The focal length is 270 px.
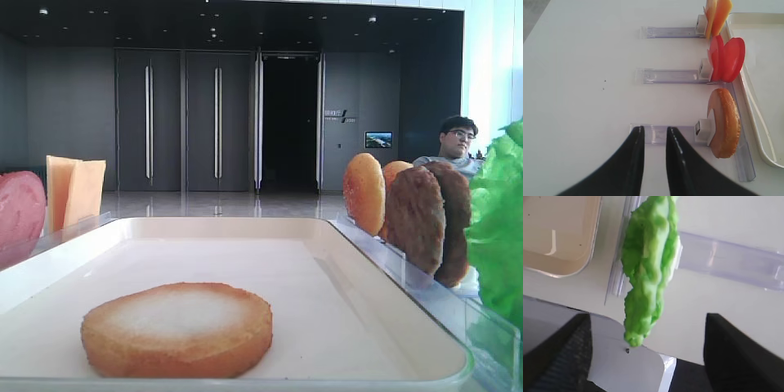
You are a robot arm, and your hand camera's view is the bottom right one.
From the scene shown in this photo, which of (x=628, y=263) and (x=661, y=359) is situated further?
(x=661, y=359)

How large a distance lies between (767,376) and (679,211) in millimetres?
195

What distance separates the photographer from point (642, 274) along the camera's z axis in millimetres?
132

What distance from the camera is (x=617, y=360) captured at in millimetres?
561

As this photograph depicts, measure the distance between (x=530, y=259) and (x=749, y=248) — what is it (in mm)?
204

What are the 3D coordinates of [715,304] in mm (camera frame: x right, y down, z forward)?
(61, 10, 268)

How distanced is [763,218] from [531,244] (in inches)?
8.54

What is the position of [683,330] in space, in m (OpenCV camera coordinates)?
(0.030, 0.037, 0.280)

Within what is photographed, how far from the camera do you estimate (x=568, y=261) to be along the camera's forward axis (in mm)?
260

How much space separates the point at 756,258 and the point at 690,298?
72 mm

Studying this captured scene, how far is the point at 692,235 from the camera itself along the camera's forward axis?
0.813ft

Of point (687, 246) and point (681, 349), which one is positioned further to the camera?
point (681, 349)

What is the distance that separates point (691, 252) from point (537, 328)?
406 millimetres

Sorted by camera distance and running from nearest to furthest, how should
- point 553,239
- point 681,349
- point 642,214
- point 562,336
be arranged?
point 562,336 → point 642,214 → point 553,239 → point 681,349

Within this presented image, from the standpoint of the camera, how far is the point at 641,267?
13.4 cm

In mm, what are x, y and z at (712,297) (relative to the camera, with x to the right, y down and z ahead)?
(58, 3, 267)

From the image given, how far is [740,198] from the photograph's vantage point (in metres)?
0.24

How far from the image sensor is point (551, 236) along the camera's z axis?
25.4 centimetres

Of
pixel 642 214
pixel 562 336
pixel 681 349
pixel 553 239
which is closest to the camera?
pixel 562 336

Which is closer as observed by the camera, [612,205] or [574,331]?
[574,331]

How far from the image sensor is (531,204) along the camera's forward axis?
0.804ft

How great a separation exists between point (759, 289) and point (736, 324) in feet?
0.14

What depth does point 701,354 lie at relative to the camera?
28.8 cm
